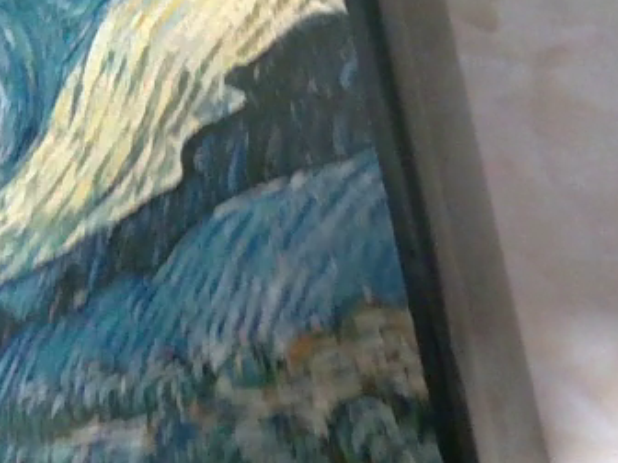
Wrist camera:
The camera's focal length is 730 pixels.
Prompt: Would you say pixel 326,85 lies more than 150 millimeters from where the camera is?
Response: nope

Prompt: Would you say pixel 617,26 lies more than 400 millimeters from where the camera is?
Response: nope

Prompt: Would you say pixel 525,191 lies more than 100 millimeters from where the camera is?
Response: yep

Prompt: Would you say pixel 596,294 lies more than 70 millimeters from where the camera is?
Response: yep

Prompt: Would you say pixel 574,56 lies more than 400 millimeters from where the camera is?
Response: nope

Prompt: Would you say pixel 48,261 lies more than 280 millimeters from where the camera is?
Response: nope

